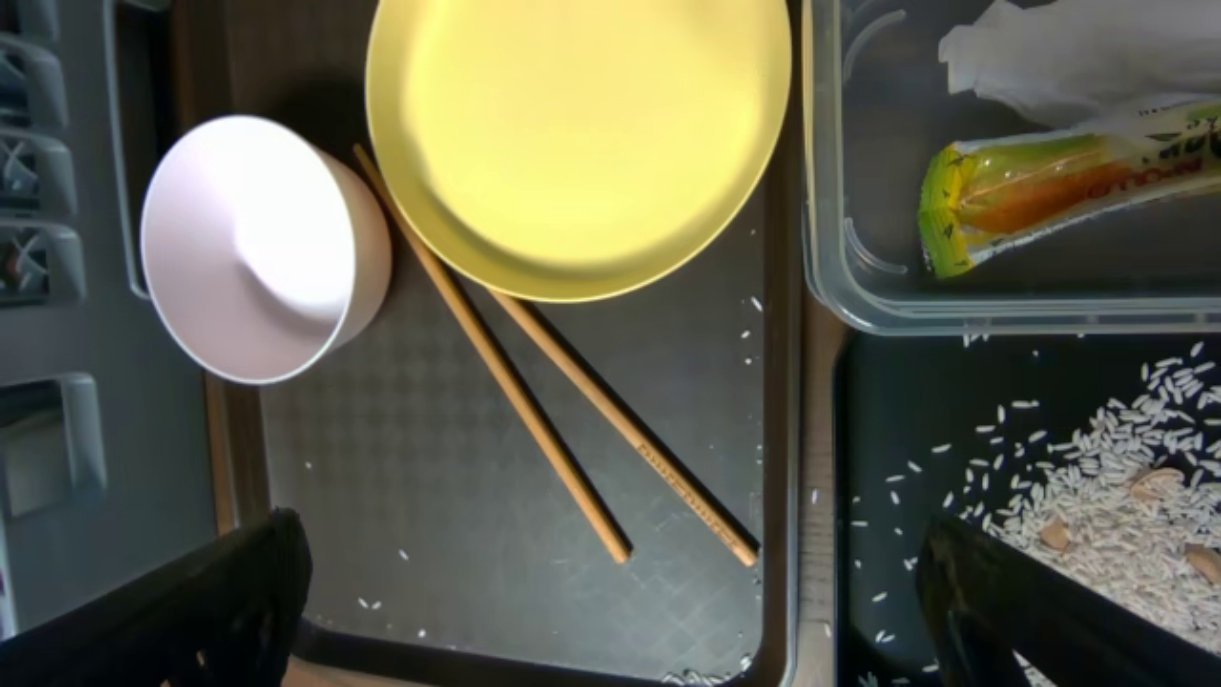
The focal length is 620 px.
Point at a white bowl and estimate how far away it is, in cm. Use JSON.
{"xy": [264, 241], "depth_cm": 32.6}
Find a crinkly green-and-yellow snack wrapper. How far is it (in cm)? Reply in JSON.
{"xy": [1015, 187], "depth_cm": 21.8}
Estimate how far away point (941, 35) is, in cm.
23.1
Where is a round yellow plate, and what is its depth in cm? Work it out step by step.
Pixel: (575, 115)
Opposite edges: (376, 150), (771, 150)
Span in pixels = 771 - 376 = 395 px
Real span ≈ 17.7 cm
Depth = focal length · real span / span in pixels = 620 · 17.7 / 395 = 27.8 cm
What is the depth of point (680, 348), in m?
0.277
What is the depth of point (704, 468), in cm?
28.0
